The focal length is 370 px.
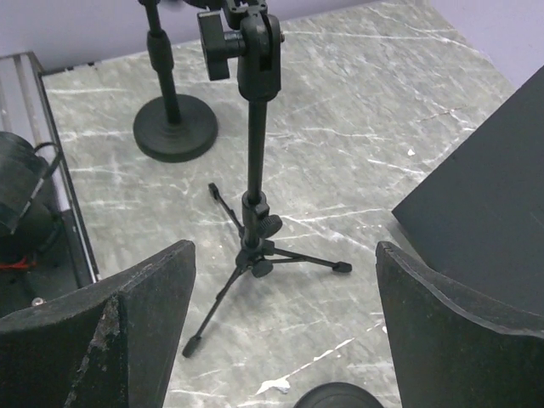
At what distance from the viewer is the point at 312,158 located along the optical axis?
50.7cm

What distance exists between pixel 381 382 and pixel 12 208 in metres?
0.378

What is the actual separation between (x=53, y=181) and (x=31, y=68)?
0.207 m

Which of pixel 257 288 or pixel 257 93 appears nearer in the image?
pixel 257 93

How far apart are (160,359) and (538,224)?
0.346 m

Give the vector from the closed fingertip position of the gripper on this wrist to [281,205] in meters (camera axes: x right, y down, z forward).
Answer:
(0.008, -0.016, 0.318)

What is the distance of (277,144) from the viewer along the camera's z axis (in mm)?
514

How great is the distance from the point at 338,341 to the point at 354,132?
0.967 ft

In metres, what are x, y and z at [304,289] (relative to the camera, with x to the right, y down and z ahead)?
(0.038, 0.097, 0.417)

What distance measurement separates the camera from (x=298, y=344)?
0.388m

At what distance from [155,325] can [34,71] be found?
57.8cm

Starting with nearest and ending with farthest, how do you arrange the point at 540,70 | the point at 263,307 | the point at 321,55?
the point at 540,70, the point at 263,307, the point at 321,55

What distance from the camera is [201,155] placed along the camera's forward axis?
1.629ft

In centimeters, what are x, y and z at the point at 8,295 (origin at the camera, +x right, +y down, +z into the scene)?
(-26.2, 9.1, 38.5)

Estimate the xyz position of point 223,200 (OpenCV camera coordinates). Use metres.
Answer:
(-0.058, -0.005, 0.460)

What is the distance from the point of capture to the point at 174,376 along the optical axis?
0.368 m

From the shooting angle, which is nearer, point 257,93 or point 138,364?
point 138,364

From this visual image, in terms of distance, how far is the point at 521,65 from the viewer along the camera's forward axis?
595mm

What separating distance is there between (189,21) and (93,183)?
316 mm

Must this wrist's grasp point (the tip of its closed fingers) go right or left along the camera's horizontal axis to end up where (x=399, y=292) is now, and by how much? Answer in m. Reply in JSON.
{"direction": "right", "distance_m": 0.034}

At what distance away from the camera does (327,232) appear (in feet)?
1.489

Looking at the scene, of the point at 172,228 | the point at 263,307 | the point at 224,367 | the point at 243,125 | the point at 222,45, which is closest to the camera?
the point at 222,45

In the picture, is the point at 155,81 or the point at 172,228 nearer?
the point at 172,228

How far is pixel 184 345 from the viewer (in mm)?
382

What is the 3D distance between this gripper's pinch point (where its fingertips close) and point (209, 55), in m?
0.087

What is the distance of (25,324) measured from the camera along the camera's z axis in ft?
0.221

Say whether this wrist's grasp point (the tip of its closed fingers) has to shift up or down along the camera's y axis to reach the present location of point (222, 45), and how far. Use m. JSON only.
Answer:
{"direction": "up", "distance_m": 0.086}
